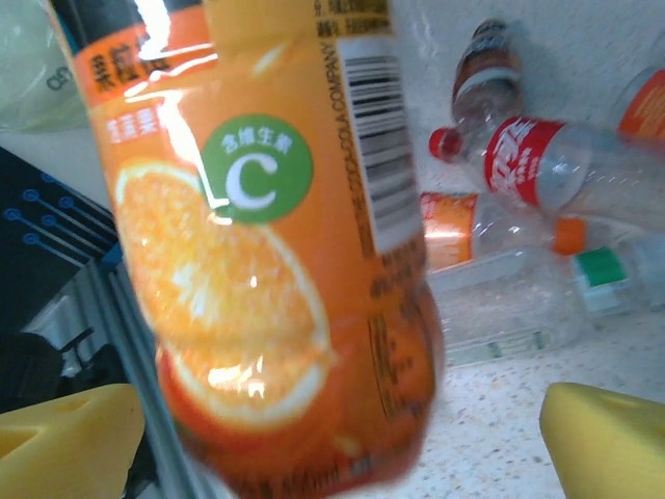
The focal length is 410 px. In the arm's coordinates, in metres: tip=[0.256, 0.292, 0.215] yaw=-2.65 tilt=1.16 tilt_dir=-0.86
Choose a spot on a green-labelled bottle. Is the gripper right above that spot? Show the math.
Green-labelled bottle: pixel (603, 269)
Where the gripper would land: (340, 404)
Gap right in the picture ≈ 0.091 m
Gap up in the picture ≈ 0.102 m
Picture right, in the arm's axes = (cos(yaw), sin(yaw)) = (cos(-2.65), sin(-2.65)) = (-0.882, -0.472)
Picture up, in the arm's axes = (-sin(yaw), cos(yaw)) = (0.472, -0.882)
Move = gap right × picture right + gap up × picture up = 0.091 × (-0.882, -0.472) + 0.102 × (0.472, -0.882) = (-0.032, -0.133) m
Target = tip + move = (0.256, 0.292) + (-0.032, -0.133) = (0.224, 0.159) m
Length of the move = √((-0.032)² + (-0.133)²) = 0.137 m
Lined up (within 0.02 m)? 0.137 ≥ 0.02, so no
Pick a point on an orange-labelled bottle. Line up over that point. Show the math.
Orange-labelled bottle: pixel (457, 231)
Where the gripper would land: (340, 404)
Gap right in the picture ≈ 0.019 m
Gap up in the picture ≈ 0.156 m
Picture right, in the arm's axes = (cos(yaw), sin(yaw)) = (cos(-2.65), sin(-2.65)) = (-0.882, -0.472)
Picture up, in the arm's axes = (-sin(yaw), cos(yaw)) = (0.472, -0.882)
Move = gap right × picture right + gap up × picture up = 0.019 × (-0.882, -0.472) + 0.156 × (0.472, -0.882) = (0.057, -0.147) m
Target = tip + move = (0.256, 0.292) + (0.057, -0.147) = (0.313, 0.145) m
Length of the move = √(0.057² + (-0.147)²) = 0.158 m
Lined up already (within 0.02 m)? 0.158 ≥ 0.02, so no
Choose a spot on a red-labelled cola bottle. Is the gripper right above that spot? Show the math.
Red-labelled cola bottle: pixel (540, 156)
Where the gripper would land: (340, 404)
Gap right in the picture ≈ 0.084 m
Gap up in the picture ≈ 0.184 m
Picture right, in the arm's axes = (cos(yaw), sin(yaw)) = (cos(-2.65), sin(-2.65)) = (-0.882, -0.472)
Picture up, in the arm's axes = (-sin(yaw), cos(yaw)) = (0.472, -0.882)
Move = gap right × picture right + gap up × picture up = 0.084 × (-0.882, -0.472) + 0.184 × (0.472, -0.882) = (0.013, -0.202) m
Target = tip + move = (0.256, 0.292) + (0.013, -0.202) = (0.269, 0.090) m
Length of the move = √(0.013² + (-0.202)²) = 0.202 m
Lined up (within 0.02 m)? 0.202 ≥ 0.02, so no
